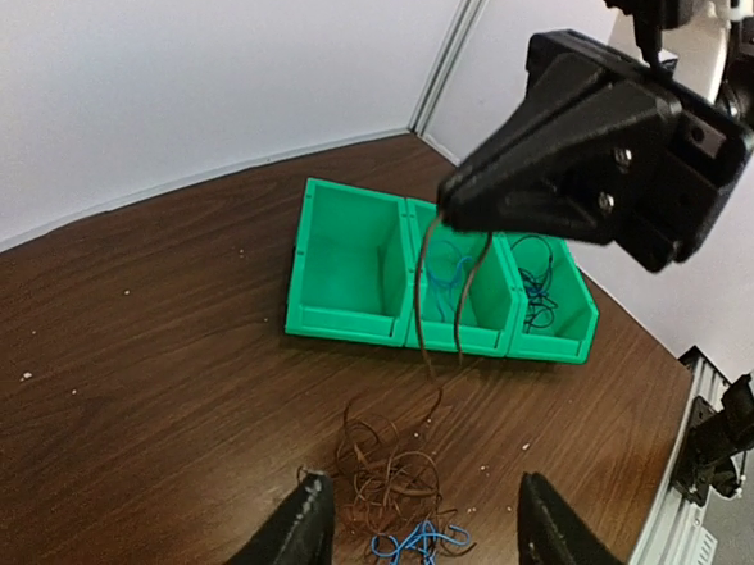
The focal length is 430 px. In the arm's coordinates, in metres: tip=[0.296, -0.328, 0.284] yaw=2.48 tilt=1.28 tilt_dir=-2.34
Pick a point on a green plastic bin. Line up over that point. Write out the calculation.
Green plastic bin: pixel (354, 264)
Where the gripper would land: below the image
Error right in the image ≈ -0.001 m
Error up in the image ≈ 0.358 m
Image right, in the arm's axes = (cos(yaw), sin(yaw)) = (cos(2.48), sin(2.48)) = (-0.789, 0.614)
Image up, in the arm's axes = (-sin(yaw), cos(yaw)) = (-0.614, -0.789)
Move = error right · image right + error up · image up = -0.001 · (-0.789, 0.614) + 0.358 · (-0.614, -0.789) = (-0.219, -0.283) m
Goal = tip + move = (0.296, -0.328) + (-0.219, -0.283) = (0.077, -0.611) m
Length of the move = √((-0.219)² + (-0.283)²) = 0.358 m
Lined up already (within 0.02 m)? 0.358 ≥ 0.02, so no
